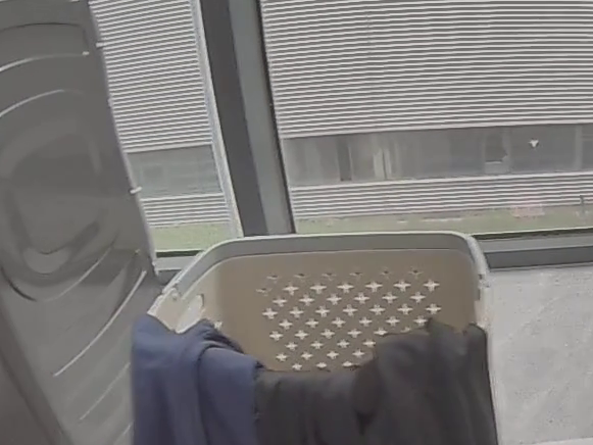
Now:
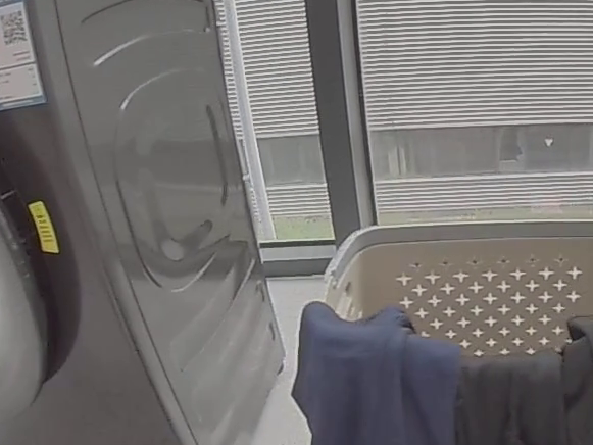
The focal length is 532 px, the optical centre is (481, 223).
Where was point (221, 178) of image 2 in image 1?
[104, 190]
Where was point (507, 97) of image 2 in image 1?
[417, 103]
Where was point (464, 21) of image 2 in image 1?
[370, 28]
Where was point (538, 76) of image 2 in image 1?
[447, 80]
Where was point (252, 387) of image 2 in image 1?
hidden
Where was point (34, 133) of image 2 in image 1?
out of view
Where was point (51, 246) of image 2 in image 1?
out of view
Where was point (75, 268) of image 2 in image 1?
out of view
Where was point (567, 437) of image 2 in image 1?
out of view
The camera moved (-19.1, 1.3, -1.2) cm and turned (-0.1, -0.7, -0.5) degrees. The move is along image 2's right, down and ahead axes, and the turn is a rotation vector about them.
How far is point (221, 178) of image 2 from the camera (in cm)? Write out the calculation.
Match in image 1: (104, 190)
Lens distortion: too large to triangulate
Depth by eye ≈ 73.0 cm
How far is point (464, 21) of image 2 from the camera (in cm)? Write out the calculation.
Match in image 1: (370, 28)
Lens distortion: too large to triangulate
Depth by eye ≈ 113.3 cm
